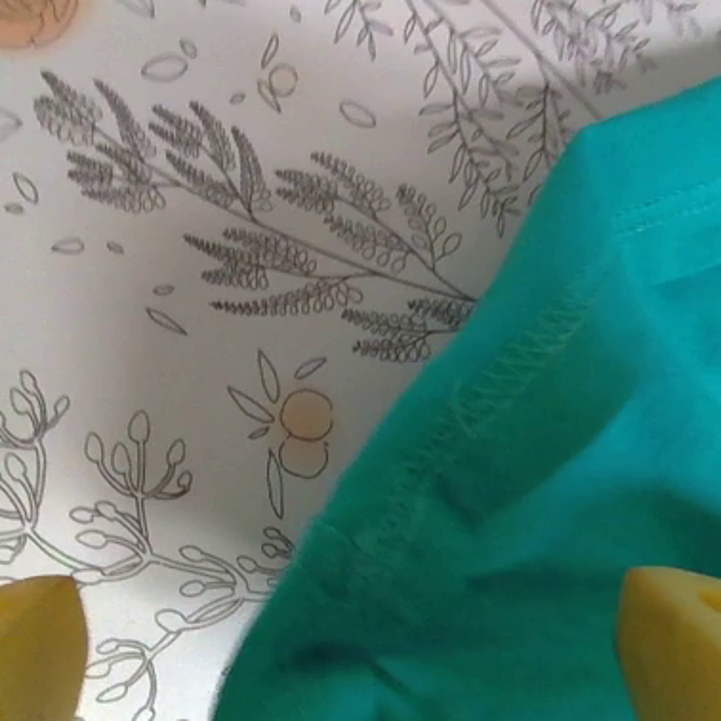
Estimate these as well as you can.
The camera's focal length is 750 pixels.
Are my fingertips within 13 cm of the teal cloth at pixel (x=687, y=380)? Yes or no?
yes
